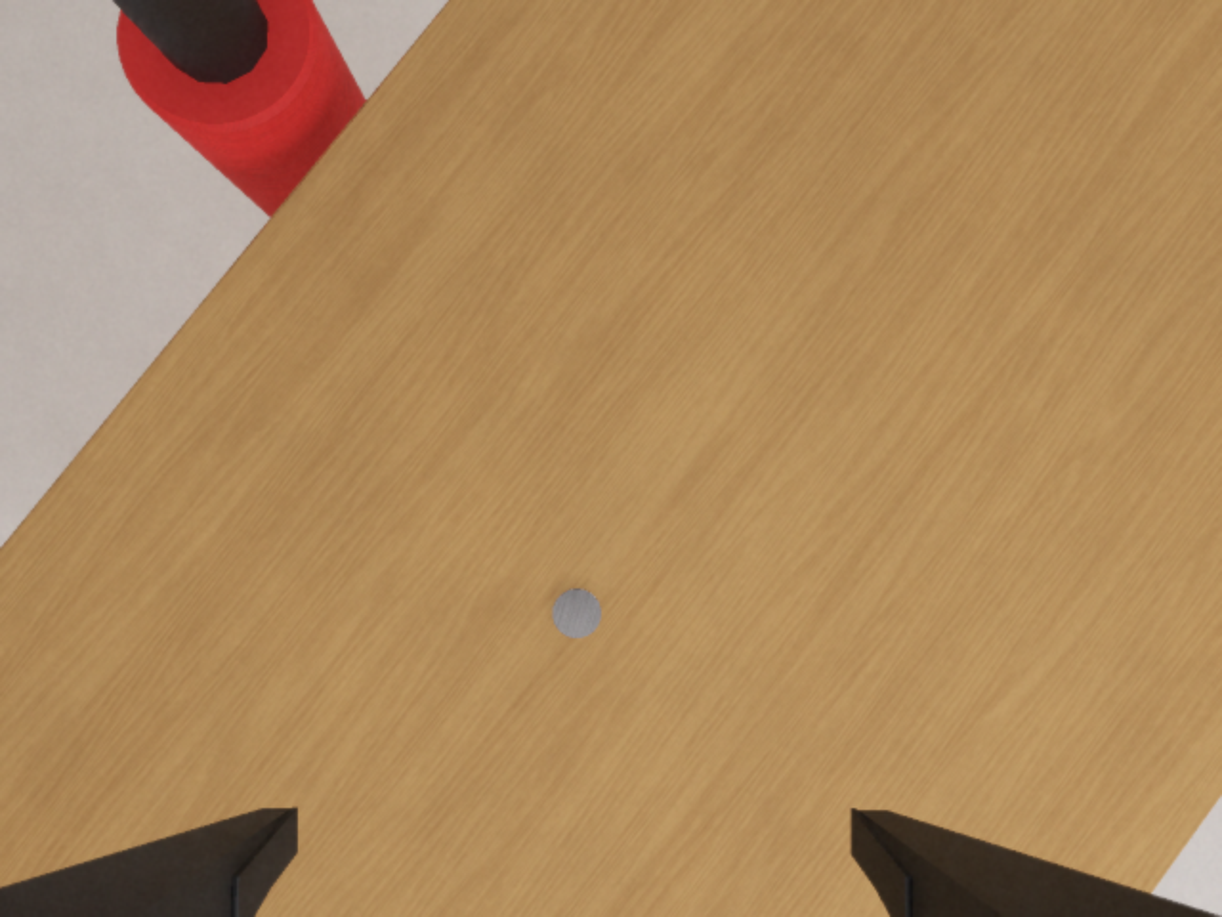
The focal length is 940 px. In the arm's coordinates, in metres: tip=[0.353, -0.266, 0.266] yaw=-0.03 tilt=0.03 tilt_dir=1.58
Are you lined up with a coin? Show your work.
Coin: pixel (577, 614)
Going straight down, the gripper lands at: (580, 621)
Error right in the picture ≈ -0.001 m
Error up in the picture ≈ 0.003 m
Picture right, in the arm's axes = (cos(yaw), sin(yaw)) = (cos(-0.03), sin(-0.03)) = (1.000, -0.030)
Picture up, in the arm's axes = (-sin(yaw), cos(yaw)) = (0.030, 1.000)
Move = error right × picture right + error up × picture up = -0.001 × (1.000, -0.030) + 0.003 × (0.030, 1.000) = (-0.001, 0.003) m
New position = tip + move = (0.353, -0.266) + (-0.001, 0.003) = (0.352, -0.263) m
Length of the move = √((-0.001)² + 0.003²) = 0.003 m
Lined up (within 0.02 m)? 0.003 < 0.02, so yes
